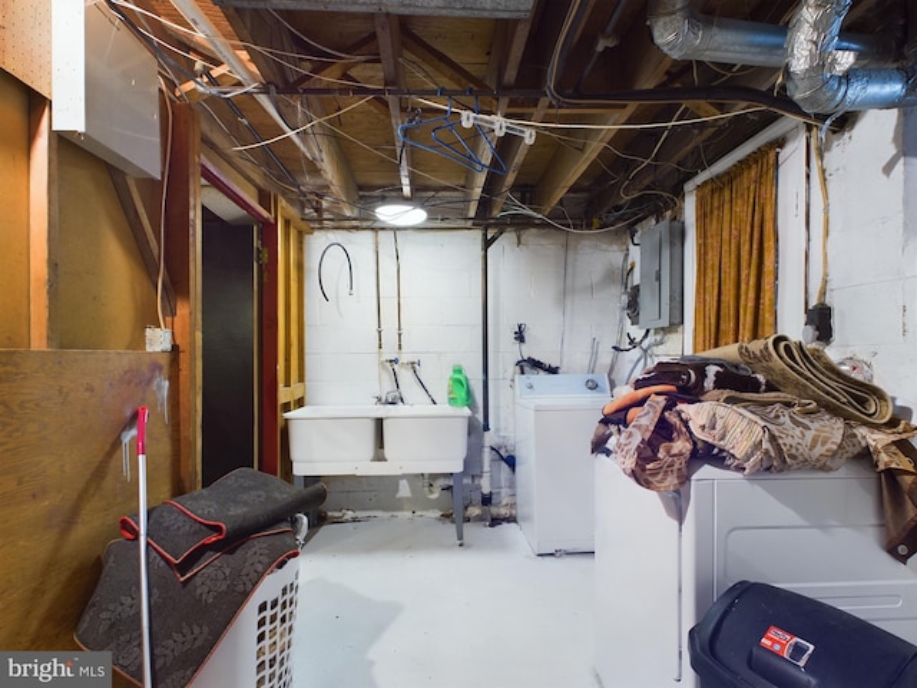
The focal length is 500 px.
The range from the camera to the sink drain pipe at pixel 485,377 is 3.34 meters.
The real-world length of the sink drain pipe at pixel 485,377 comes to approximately 1.99 meters.
